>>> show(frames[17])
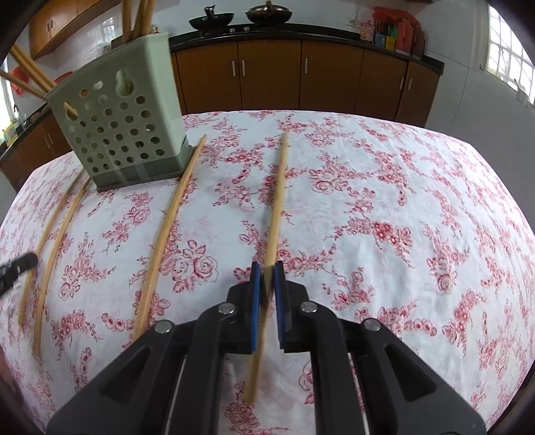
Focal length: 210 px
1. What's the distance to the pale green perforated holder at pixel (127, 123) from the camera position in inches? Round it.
5 in
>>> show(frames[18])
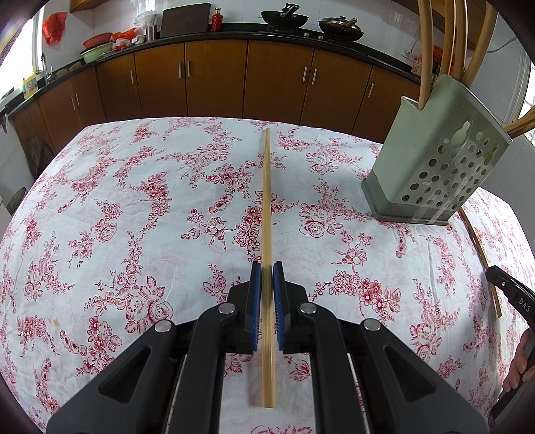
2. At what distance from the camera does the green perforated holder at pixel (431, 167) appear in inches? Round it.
5 in
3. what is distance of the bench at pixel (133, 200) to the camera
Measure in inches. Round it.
6 in
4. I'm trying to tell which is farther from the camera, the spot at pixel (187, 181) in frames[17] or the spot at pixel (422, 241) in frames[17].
the spot at pixel (187, 181) in frames[17]
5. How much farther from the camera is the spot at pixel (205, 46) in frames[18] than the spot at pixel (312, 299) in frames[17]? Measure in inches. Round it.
28 in
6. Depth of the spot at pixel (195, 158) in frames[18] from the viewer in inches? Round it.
8 in
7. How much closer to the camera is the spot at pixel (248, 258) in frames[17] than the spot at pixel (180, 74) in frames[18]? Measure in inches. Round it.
32 in
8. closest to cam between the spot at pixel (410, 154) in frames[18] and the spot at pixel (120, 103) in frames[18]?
the spot at pixel (410, 154) in frames[18]
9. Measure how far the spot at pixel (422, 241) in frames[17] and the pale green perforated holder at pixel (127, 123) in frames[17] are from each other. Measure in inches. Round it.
11 in
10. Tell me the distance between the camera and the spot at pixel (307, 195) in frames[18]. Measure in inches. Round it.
7 in
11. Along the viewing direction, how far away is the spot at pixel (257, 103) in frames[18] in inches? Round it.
45 in
